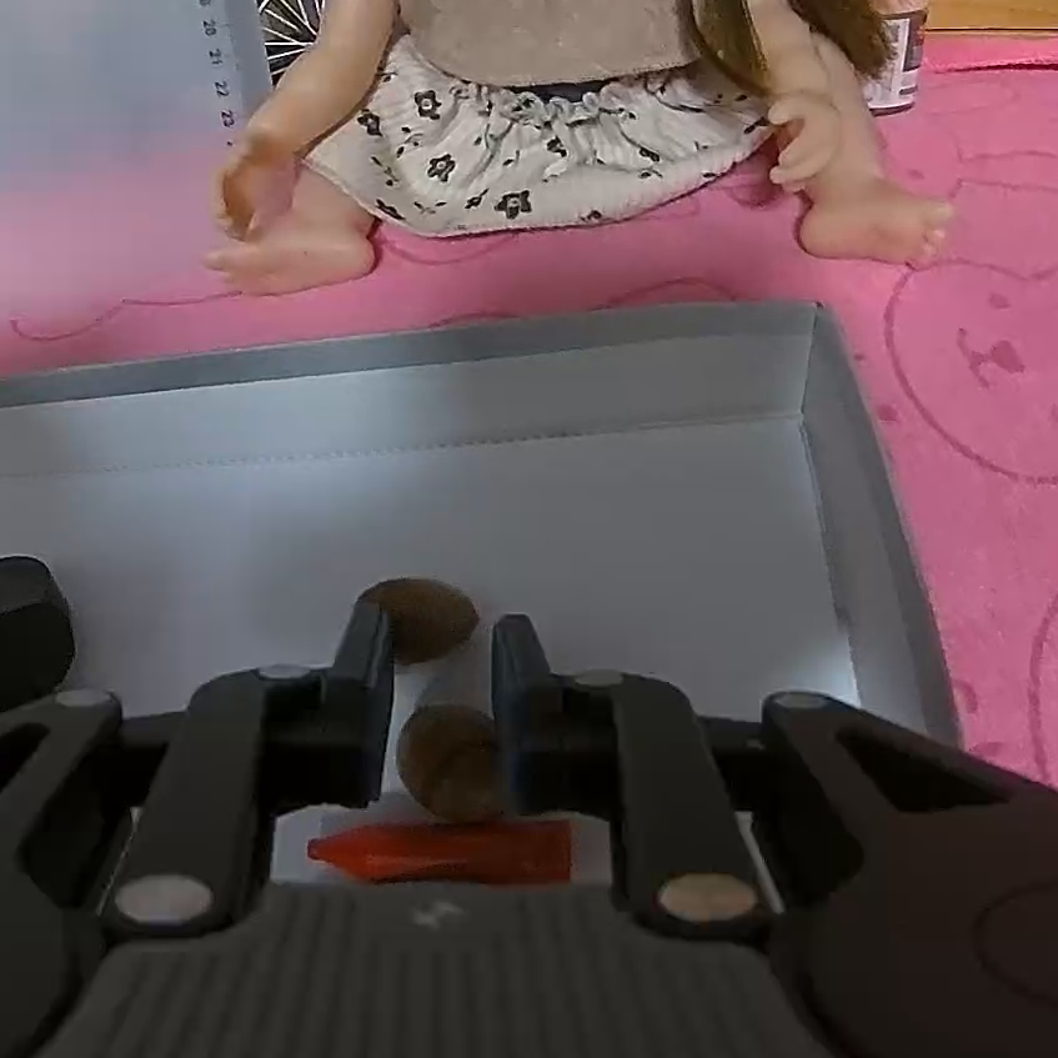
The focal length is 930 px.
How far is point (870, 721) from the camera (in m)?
0.081
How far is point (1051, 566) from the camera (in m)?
0.164
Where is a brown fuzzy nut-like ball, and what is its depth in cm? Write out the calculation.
Location: (427, 612)
Edge pixels: (403, 578), (447, 654)
Apparent size = sqrt((447 - 403)**2 + (654 - 578)**2) = 88 px
True size ~ 1.8 cm
Distance = focal length * true size / apparent size = 930 * 1.8 / 88 = 19.0 cm
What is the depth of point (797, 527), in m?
0.182
